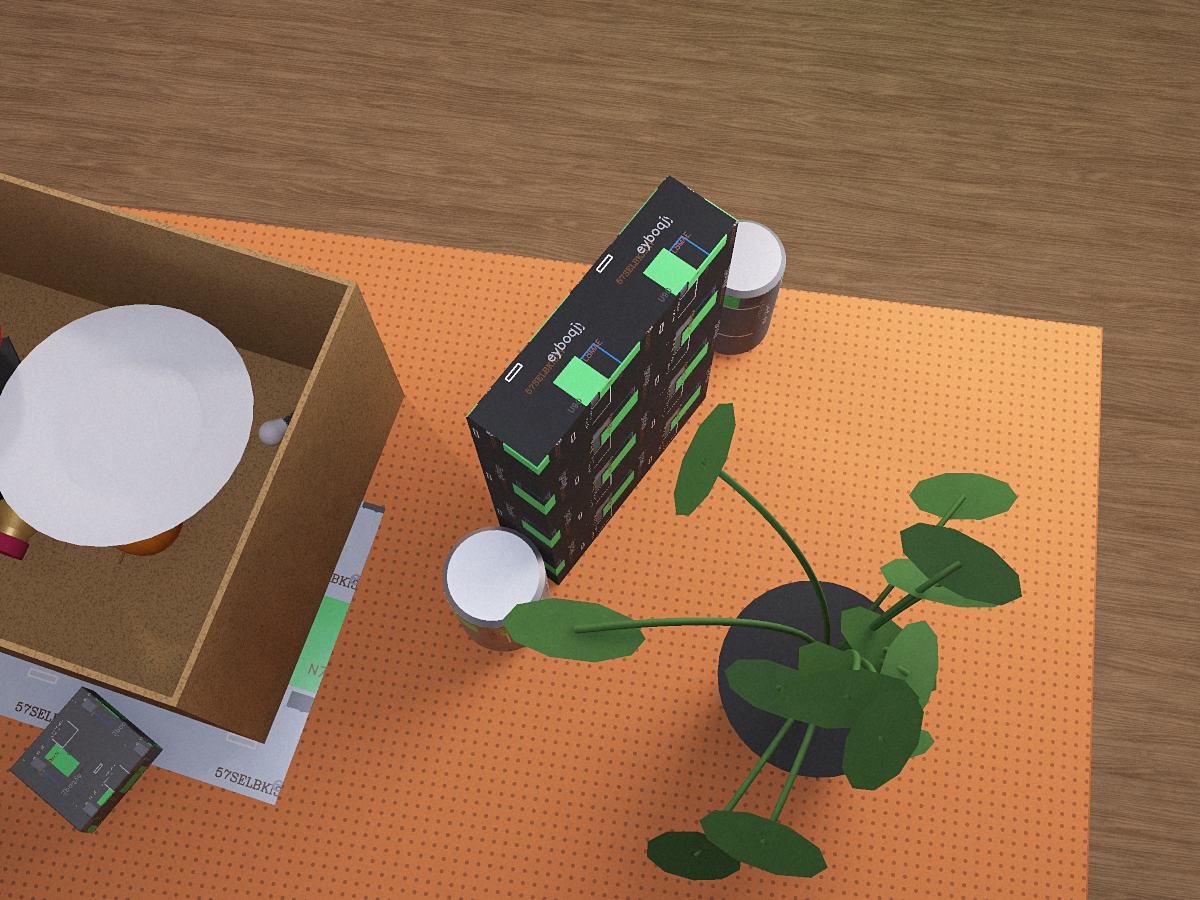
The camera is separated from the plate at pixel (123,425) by 95.1 cm.
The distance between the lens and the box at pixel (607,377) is 78.7 cm.
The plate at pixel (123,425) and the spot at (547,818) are 42.3 cm apart.
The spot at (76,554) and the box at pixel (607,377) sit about 52.7 cm from each other.
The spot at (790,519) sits 108.2 cm from the camera.
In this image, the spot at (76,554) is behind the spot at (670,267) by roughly 26.6 cm.
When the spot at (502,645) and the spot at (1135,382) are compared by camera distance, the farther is the spot at (1135,382).
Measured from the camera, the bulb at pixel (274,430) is 108.5 cm away.
